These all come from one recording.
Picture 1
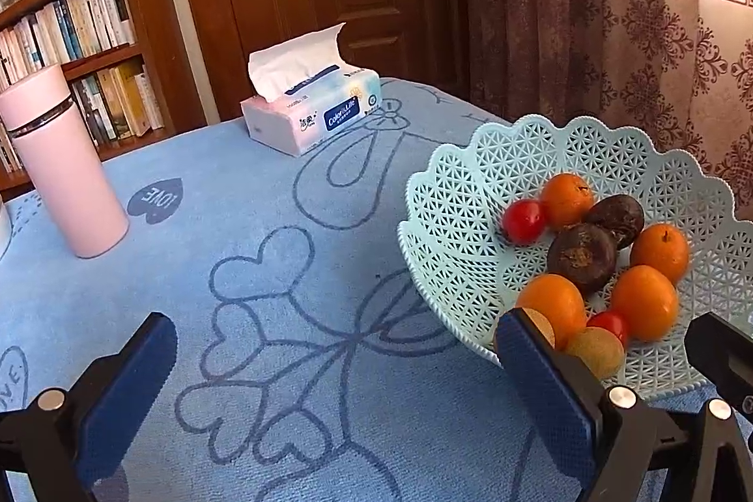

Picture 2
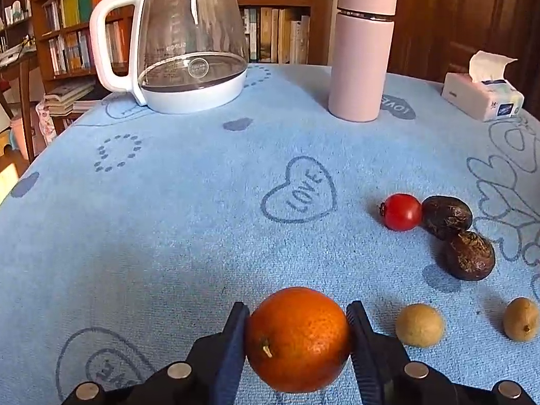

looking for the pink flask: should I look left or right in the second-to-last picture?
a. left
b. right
a.
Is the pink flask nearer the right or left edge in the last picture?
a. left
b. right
b.
